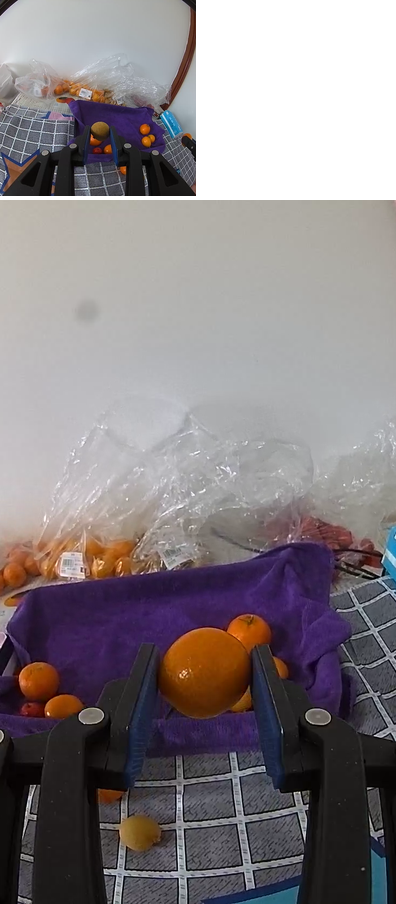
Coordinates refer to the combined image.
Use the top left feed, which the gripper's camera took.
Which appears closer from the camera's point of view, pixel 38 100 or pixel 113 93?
pixel 38 100

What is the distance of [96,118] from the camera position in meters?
0.324

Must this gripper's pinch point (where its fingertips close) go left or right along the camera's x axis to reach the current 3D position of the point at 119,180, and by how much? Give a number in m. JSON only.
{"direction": "right", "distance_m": 0.052}

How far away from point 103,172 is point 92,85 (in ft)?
1.082

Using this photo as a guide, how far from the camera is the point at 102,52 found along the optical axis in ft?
1.342

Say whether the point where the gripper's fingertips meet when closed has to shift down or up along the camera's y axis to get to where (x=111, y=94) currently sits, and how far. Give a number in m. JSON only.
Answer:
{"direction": "up", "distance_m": 0.062}

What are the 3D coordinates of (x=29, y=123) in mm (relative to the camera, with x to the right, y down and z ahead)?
(-215, 76, 224)

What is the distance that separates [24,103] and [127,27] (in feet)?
1.848

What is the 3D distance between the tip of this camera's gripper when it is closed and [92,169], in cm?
13.9

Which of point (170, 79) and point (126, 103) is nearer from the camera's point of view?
point (126, 103)

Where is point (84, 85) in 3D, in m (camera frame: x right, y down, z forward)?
(-0.060, -0.054, 0.404)

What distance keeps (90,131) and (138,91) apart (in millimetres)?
351

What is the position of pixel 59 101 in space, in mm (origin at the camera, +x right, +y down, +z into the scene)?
(-155, 11, 348)

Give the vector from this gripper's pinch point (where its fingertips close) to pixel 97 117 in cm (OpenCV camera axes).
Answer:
(-0.5, 2.5, 20.3)

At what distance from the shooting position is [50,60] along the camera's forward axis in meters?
0.390

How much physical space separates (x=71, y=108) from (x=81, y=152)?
0.772ft

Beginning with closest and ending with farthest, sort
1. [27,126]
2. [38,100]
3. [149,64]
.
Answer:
1. [27,126]
2. [38,100]
3. [149,64]

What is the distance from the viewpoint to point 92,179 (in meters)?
0.151

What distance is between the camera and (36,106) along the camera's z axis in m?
0.289

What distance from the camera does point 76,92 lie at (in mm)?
404

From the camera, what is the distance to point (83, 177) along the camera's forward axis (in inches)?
5.99

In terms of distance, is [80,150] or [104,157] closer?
[80,150]

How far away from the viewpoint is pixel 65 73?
0.436m

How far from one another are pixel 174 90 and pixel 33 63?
2.808 feet

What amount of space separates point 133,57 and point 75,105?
377 mm

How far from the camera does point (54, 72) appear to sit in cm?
32.7

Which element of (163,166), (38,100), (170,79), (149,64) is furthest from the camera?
(170,79)
